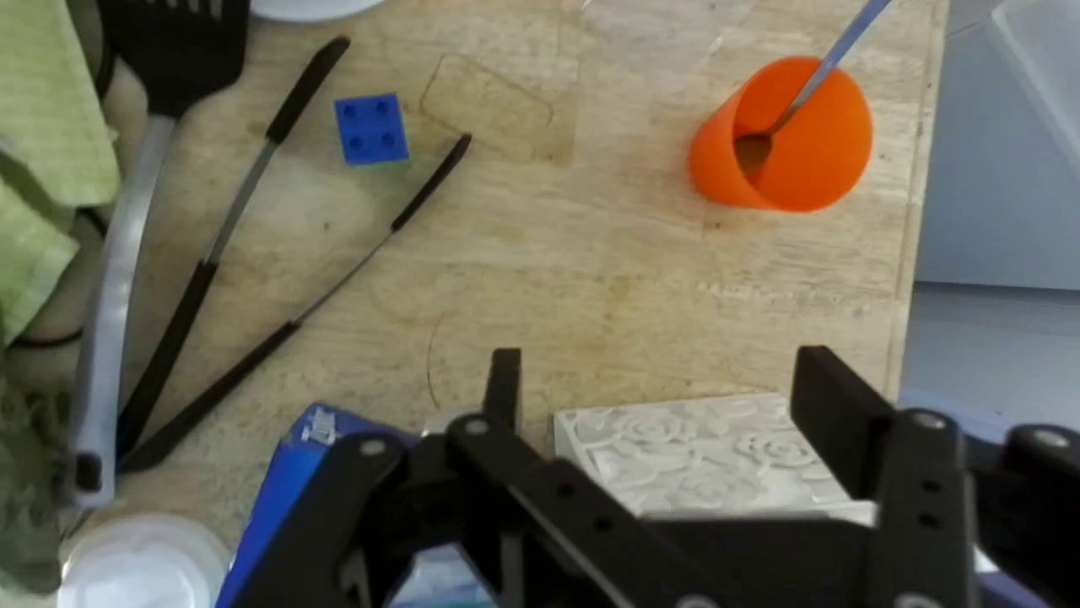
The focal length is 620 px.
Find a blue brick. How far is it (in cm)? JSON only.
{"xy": [371, 127], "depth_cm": 31.5}
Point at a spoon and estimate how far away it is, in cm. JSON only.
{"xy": [831, 64], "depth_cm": 29.5}
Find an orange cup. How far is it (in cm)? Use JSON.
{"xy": [823, 160], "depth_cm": 33.6}
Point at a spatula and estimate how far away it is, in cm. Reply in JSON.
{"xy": [126, 253], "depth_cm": 32.0}
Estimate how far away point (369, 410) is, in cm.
36.8
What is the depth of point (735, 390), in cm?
39.8
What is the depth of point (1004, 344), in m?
0.691
